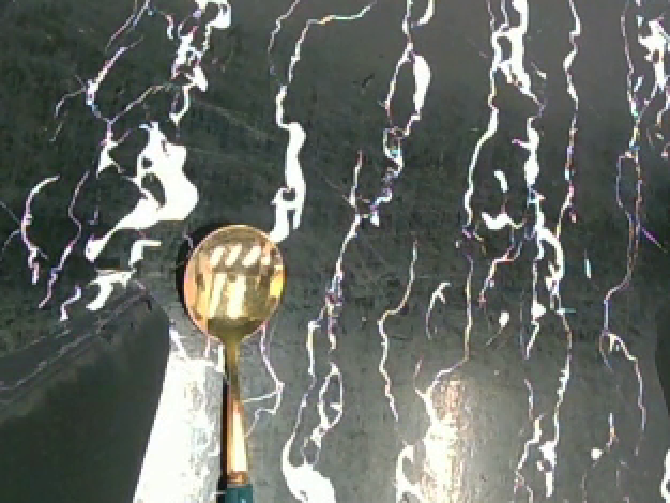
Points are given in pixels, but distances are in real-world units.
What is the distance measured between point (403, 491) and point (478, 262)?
111 millimetres

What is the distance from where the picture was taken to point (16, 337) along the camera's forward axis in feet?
1.043

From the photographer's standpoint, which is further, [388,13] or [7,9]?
[388,13]

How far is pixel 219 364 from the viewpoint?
34.8 centimetres

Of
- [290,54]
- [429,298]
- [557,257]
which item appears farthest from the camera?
[557,257]

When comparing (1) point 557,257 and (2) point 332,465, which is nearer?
(2) point 332,465

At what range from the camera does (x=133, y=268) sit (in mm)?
335

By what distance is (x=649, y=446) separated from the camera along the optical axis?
439 mm

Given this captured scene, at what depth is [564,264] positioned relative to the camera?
0.422 metres

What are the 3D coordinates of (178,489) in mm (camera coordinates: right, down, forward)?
(-60, 92, 339)

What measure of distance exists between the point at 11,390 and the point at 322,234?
270 mm

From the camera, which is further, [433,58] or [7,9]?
[433,58]

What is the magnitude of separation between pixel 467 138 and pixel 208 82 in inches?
5.04

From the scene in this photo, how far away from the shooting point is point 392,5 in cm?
38.7

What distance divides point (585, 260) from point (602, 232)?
0.019m

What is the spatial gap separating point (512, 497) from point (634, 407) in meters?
0.089

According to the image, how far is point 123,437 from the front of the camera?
0.434 ft

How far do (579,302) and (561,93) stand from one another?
11.0cm

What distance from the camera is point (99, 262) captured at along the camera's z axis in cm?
33.0

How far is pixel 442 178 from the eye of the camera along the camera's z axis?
15.52 inches

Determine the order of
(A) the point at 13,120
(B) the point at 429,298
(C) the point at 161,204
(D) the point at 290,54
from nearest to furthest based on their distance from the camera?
(A) the point at 13,120, (C) the point at 161,204, (D) the point at 290,54, (B) the point at 429,298

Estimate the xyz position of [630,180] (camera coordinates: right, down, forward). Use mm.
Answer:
(162, -39, 442)

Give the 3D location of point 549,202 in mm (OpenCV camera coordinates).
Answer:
(110, -25, 420)
